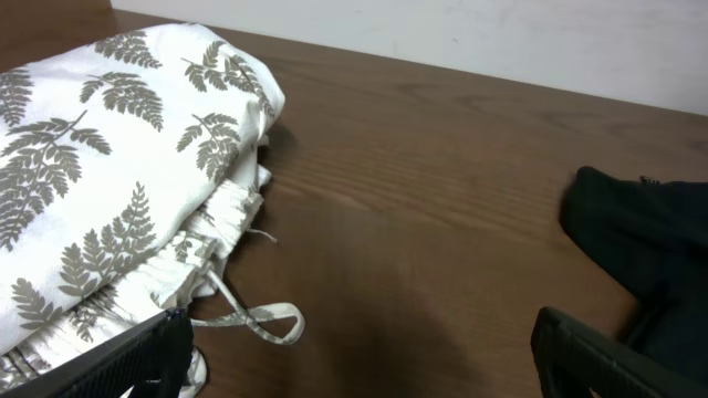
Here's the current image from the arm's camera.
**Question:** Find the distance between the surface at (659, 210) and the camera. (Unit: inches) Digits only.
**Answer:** 13.1

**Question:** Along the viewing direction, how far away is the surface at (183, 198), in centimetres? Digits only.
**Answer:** 22.6

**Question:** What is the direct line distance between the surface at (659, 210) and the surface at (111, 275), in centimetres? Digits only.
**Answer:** 44.2

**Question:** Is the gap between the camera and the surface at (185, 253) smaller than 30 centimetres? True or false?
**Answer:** true

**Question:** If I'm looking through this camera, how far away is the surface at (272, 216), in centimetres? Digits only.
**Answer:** 30.7

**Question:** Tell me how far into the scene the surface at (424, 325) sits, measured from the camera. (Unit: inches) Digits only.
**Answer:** 9.8

